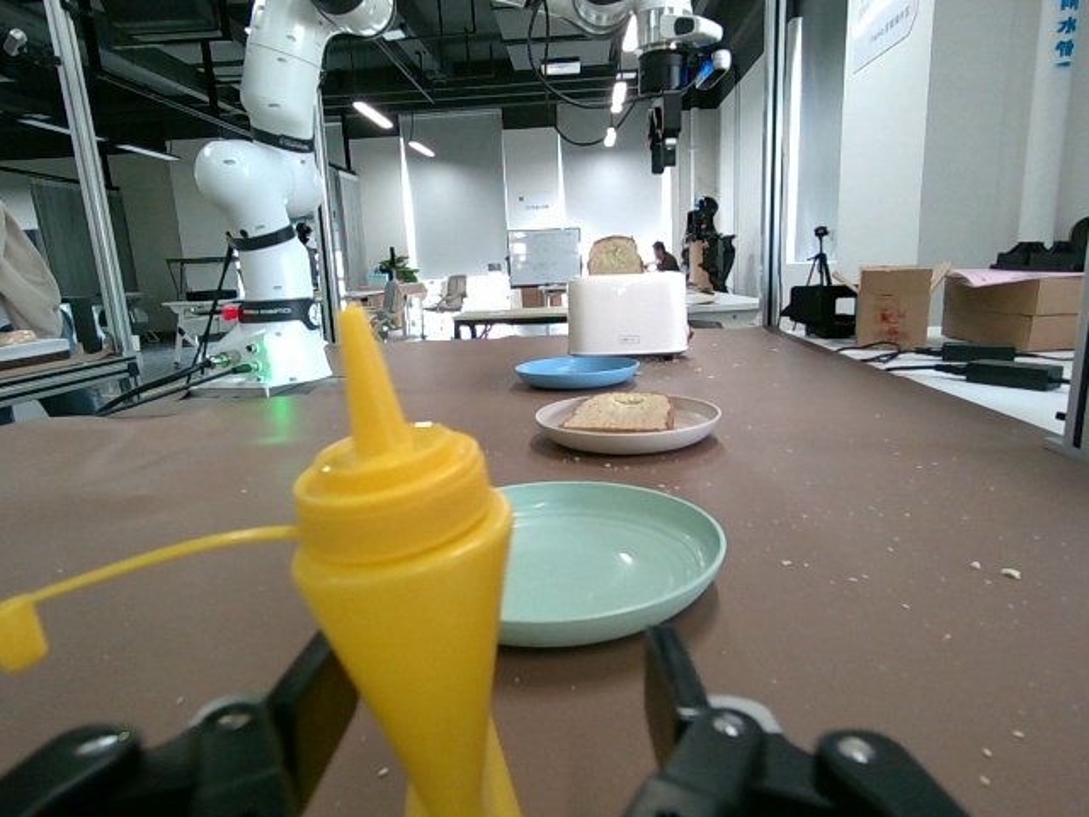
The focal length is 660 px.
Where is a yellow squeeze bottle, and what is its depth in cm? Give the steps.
Position in the image: (399, 569)
Edges: (293, 564), (505, 560)
Size in pixels = √((505 - 293)² + (564 - 560)²) = 212 px
True size ≈ 4.1 cm
Distance = focal length × true size / size in pixels = 660 × 4.1 / 212 = 12.8 cm
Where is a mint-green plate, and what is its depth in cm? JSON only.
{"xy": [610, 557], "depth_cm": 40.8}
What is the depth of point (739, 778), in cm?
9.6
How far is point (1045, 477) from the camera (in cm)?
53.1
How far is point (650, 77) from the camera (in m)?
0.985
